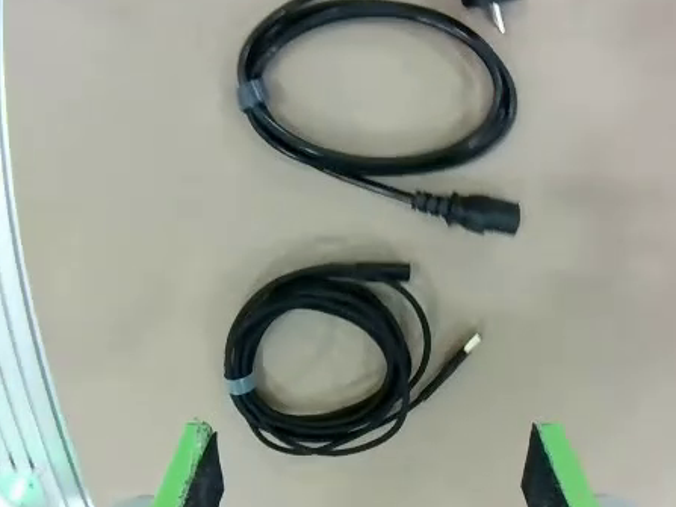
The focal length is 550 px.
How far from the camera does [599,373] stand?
1.162ft

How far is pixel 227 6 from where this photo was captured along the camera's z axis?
30.2 centimetres

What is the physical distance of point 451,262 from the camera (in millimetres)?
337

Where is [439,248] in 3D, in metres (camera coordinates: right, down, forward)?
(0.063, -0.003, 0.335)

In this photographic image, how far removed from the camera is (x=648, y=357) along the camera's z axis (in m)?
0.351

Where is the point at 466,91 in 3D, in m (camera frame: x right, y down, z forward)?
(0.076, -0.098, 0.313)

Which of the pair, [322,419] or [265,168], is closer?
[265,168]

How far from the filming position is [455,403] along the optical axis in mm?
359

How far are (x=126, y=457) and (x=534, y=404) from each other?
305 millimetres

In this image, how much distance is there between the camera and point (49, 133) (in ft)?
1.046

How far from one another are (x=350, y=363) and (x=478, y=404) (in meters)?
0.095

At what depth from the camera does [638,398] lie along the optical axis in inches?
14.12

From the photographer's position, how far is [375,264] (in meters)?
0.325

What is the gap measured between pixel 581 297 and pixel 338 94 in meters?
0.205

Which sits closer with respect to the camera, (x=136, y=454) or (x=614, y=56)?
(x=614, y=56)

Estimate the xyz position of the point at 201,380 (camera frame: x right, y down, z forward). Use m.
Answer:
(-0.093, 0.085, 0.357)

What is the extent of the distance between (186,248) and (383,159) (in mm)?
133

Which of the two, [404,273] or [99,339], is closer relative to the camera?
[404,273]

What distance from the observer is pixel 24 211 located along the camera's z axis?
0.330 m

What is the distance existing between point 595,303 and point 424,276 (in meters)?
0.122

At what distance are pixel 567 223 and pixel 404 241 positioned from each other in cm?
10.7
